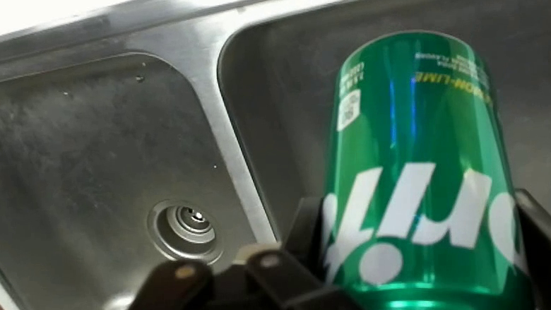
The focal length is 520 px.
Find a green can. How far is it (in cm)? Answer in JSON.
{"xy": [417, 174], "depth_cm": 12.1}
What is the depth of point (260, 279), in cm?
11.4
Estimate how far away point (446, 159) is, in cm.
12.4
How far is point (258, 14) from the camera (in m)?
0.421
